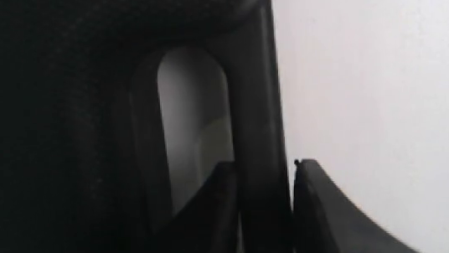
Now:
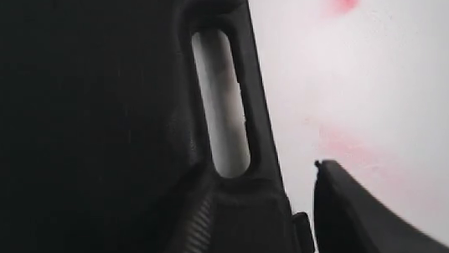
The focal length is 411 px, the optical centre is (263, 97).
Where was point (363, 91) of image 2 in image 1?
out of view
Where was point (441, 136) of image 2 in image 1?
out of view
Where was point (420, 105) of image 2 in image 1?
out of view
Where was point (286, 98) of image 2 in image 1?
out of view
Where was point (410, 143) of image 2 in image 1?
out of view
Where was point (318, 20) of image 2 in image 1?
out of view
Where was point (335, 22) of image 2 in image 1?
out of view
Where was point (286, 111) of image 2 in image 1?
out of view
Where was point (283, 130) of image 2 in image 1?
out of view
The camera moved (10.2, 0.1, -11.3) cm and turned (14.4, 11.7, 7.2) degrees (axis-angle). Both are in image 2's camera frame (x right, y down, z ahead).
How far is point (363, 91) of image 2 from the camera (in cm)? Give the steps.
Same point in image 1: out of view, so can't triangulate
Depth by eye ≈ 29.1 cm
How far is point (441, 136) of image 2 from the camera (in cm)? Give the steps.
Same point in image 1: out of view, so can't triangulate
Depth by eye ≈ 29.8 cm
